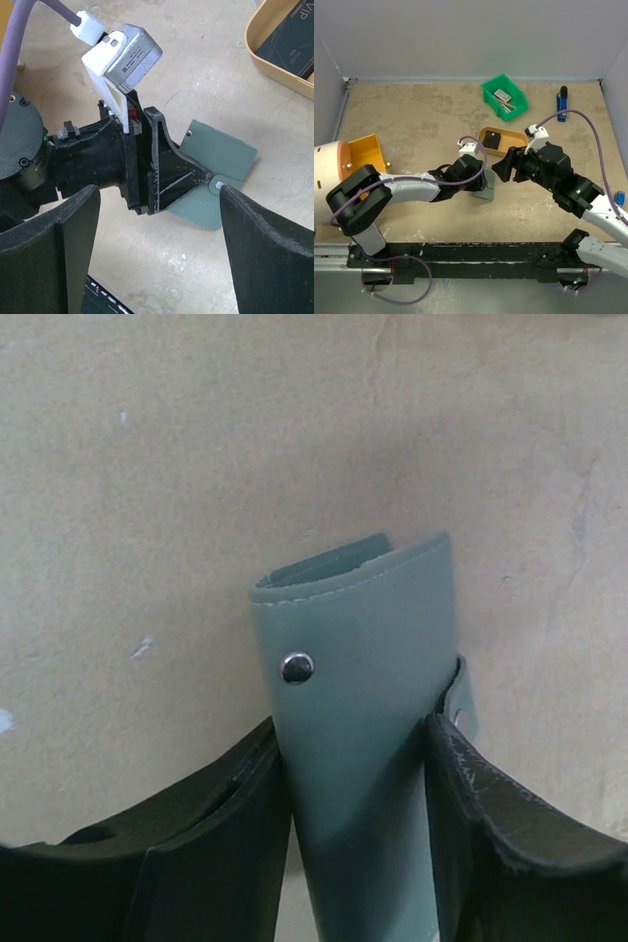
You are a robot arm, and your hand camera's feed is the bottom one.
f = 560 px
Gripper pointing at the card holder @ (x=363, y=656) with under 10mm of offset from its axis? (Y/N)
N

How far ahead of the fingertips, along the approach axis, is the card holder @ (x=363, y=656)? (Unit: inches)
0.3in

